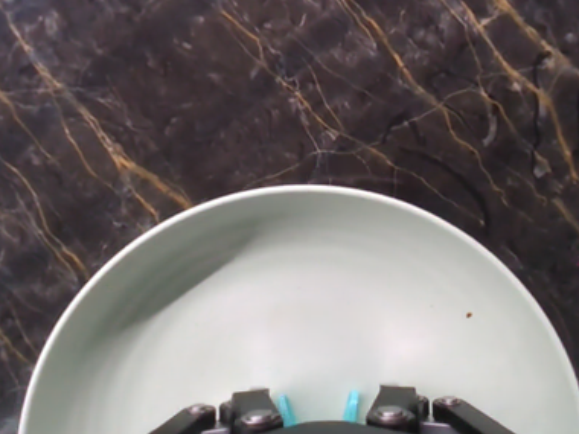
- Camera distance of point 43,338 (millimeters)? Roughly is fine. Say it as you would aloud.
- two hundred seventy-three millimetres
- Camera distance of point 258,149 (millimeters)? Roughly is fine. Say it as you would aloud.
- two hundred sixty-seven millimetres
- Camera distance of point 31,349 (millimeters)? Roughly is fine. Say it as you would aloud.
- two hundred seventy-three millimetres
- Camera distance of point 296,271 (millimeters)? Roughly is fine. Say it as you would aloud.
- two hundred sixty-two millimetres
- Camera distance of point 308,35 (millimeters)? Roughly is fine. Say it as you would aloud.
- two hundred sixty-five millimetres
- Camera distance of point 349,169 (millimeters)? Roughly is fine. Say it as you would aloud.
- two hundred sixty-five millimetres
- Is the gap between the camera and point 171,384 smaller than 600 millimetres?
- yes
